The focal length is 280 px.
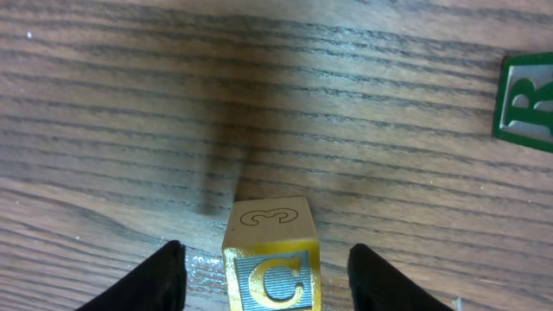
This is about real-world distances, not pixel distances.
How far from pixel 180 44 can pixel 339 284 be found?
11.7cm

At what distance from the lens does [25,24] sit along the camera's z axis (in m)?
0.093

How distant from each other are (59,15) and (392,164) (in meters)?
0.129

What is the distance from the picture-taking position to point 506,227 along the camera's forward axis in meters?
0.118

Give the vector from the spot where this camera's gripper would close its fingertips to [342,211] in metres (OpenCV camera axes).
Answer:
(0.028, -0.012, 0.020)

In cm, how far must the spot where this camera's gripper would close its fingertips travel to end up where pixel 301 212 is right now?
1.8

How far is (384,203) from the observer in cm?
11.4

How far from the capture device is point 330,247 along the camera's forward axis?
0.390ft

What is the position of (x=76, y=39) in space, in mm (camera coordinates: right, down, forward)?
(-67, -39, 94)

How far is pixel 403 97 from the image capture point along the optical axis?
0.102 m

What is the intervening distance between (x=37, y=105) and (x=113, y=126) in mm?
27

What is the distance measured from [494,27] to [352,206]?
0.081 meters

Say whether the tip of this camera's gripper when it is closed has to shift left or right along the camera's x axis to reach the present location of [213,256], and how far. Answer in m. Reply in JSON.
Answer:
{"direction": "left", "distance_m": 0.025}

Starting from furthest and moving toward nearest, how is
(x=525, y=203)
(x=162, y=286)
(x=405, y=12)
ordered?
(x=525, y=203) > (x=405, y=12) > (x=162, y=286)

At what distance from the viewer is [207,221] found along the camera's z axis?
114 mm

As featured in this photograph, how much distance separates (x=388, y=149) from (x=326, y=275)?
61 mm

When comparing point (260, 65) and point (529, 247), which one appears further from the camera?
point (529, 247)

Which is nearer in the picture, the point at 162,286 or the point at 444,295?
the point at 162,286

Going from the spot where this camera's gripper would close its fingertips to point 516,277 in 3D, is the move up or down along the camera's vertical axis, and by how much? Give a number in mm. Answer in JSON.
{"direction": "down", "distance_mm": 21}

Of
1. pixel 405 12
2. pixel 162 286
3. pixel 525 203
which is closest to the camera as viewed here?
pixel 162 286

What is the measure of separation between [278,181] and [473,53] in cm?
8.4

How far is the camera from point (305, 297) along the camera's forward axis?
0.088 metres

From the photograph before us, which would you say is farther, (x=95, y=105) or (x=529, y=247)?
(x=529, y=247)

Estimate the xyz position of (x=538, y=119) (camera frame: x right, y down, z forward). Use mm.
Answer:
(83, -11, 87)

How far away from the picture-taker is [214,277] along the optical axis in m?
0.122

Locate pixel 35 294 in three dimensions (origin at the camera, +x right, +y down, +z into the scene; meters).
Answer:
(-0.104, 0.061, 0.122)

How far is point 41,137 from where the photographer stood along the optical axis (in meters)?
0.103
